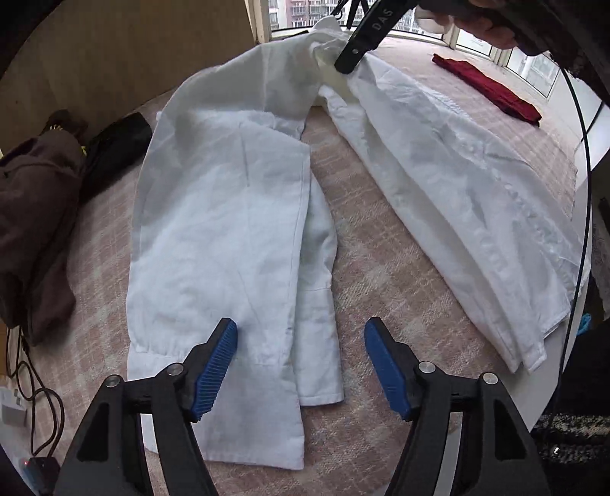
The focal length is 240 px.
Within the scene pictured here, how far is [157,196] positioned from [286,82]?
0.148 metres

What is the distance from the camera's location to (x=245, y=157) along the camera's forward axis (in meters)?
0.150

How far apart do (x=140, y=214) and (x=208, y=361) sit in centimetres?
12.4

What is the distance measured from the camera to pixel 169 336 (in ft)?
0.374

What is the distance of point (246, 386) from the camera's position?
0.101 metres

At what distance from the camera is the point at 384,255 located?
0.458ft

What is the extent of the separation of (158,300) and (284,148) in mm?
128

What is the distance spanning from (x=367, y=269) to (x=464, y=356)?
8.5cm

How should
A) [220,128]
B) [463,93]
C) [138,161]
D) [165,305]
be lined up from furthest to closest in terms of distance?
[463,93]
[138,161]
[220,128]
[165,305]

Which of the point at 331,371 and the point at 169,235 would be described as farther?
the point at 169,235

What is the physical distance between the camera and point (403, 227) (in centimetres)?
14.7

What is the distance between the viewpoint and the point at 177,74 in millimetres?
287

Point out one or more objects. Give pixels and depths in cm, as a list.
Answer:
- white shirt (214, 228): 13.7 cm
- pink checked cloth (365, 244): 14.3 cm

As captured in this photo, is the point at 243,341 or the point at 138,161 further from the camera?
the point at 138,161

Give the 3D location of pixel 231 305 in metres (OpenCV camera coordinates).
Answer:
(-0.036, 0.025, 0.118)

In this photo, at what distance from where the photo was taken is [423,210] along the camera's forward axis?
137 millimetres

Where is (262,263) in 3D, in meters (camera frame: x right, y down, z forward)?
(-0.020, 0.003, 0.124)

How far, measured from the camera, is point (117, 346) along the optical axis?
0.388 feet
